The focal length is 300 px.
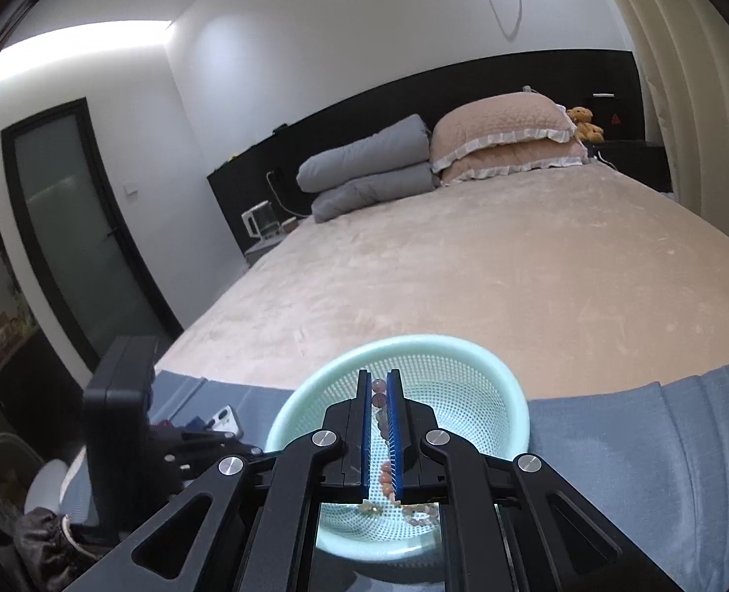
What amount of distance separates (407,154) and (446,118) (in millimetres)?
299

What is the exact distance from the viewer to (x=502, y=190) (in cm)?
87.1

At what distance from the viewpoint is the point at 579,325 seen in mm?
291

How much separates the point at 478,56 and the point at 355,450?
5.723 feet

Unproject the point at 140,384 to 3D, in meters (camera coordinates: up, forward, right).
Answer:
(-0.032, 0.087, -0.085)

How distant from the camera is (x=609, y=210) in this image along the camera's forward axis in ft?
1.638

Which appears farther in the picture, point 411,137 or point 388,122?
point 388,122

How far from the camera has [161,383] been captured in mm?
562

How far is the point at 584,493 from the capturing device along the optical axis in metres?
0.146

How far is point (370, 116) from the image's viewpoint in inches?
56.02

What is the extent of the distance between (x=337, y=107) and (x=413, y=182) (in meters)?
0.738

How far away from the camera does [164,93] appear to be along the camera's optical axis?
151.7 centimetres

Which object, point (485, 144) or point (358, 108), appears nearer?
point (485, 144)

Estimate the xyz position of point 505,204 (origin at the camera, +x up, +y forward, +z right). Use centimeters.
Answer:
(25.3, 73.8, 38.3)

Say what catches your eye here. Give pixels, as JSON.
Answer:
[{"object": "necklace beads", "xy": [377, 398]}]

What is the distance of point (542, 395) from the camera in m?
0.242

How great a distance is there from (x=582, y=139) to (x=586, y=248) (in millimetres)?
910

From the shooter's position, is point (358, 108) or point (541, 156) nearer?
point (541, 156)
